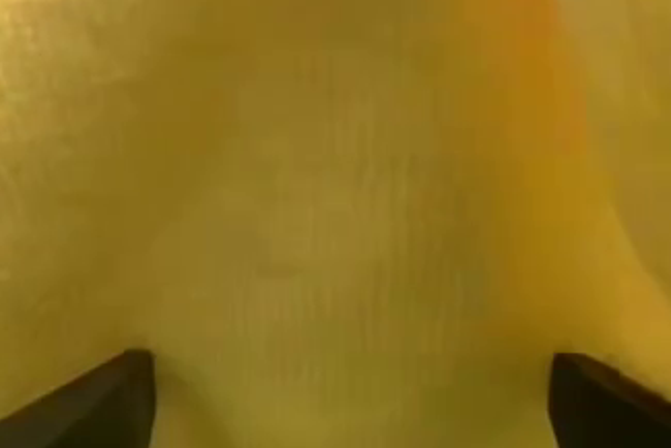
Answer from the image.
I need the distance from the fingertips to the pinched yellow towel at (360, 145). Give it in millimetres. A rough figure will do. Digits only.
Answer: 38
